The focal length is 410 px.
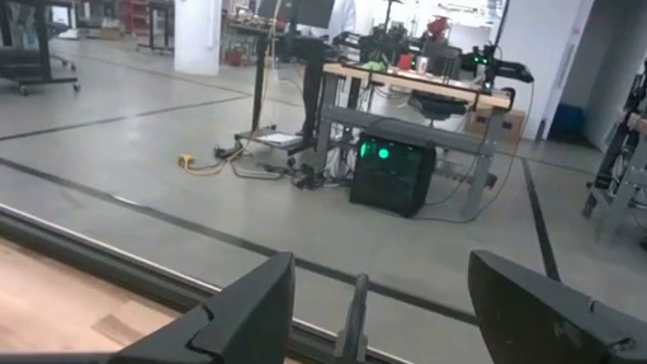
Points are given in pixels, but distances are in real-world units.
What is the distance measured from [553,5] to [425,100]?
360.9 cm

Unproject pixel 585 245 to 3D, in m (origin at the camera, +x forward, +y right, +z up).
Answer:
(2.616, 1.736, -0.419)

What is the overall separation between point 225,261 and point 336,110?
4.398 ft

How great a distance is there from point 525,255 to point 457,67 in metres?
1.308

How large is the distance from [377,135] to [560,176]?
2524mm

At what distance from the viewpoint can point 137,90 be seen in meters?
4.699

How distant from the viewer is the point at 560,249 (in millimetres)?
2504

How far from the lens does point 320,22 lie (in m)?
2.940

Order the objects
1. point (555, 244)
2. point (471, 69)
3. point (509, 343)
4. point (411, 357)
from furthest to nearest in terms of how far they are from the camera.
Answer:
point (471, 69)
point (555, 244)
point (411, 357)
point (509, 343)

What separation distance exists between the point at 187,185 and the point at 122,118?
5.063 feet

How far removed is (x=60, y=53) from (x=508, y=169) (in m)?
5.163

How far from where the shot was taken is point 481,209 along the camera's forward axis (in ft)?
9.654

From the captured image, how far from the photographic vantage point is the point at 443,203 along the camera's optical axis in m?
2.961

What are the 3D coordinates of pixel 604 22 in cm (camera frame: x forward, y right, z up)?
(531.6, 373.9, 212.6)

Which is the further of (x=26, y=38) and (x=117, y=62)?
(x=117, y=62)

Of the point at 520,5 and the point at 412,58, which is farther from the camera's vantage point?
the point at 520,5

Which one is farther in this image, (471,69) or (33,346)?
(471,69)

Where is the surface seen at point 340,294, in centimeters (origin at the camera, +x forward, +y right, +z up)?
(177.5, 7.7, -49.2)

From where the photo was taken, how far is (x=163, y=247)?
6.359 ft

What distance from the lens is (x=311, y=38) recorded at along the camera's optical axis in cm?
290.4

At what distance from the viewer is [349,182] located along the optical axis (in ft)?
9.516

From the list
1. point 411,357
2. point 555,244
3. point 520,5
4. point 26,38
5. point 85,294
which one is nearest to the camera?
point 85,294

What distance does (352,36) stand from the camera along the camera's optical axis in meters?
3.028
